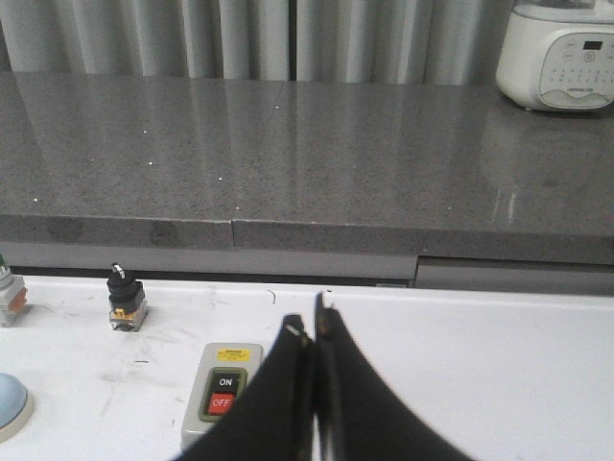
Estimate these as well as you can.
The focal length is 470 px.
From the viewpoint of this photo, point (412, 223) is 55 cm away.
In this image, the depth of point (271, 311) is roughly 55 cm.
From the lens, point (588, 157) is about 72 cm away.
